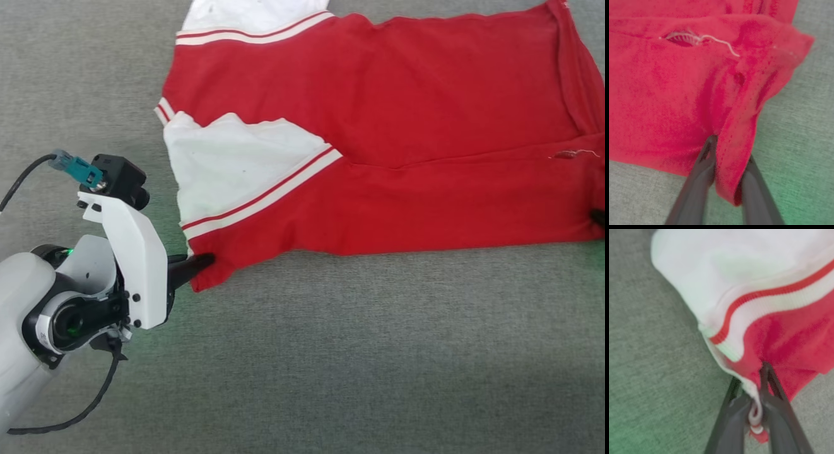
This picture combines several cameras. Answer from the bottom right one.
> Distance of the surface at [612, 268] relative to the surface at [650, 445]?
~8 cm
> what is distance between the surface at [672, 403] and the surface at [660, 367]
~2 cm
> does the surface at [666, 445] exceed 20 cm in distance from the camera
Return a boolean.
false
